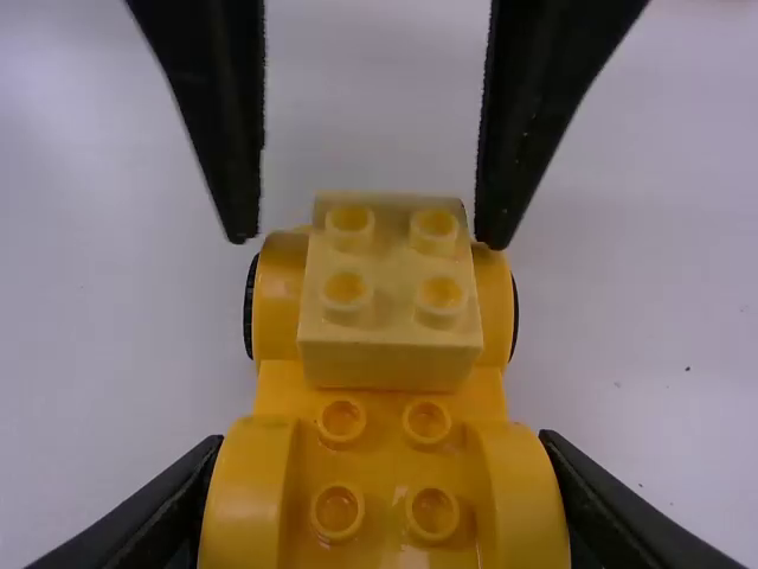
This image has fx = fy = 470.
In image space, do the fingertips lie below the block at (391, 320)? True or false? True.
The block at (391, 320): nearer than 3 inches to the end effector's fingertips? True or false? True.
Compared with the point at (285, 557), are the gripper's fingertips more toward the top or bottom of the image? Top.
